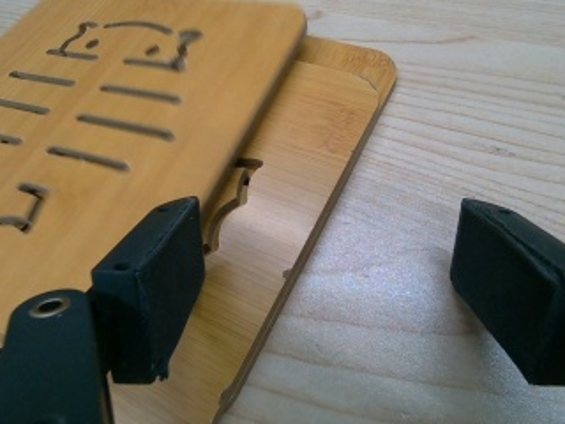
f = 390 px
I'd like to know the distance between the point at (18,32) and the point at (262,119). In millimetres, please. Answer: 133 millimetres
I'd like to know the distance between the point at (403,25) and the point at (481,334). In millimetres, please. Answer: 126 millimetres
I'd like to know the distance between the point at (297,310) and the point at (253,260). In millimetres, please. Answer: 18 millimetres
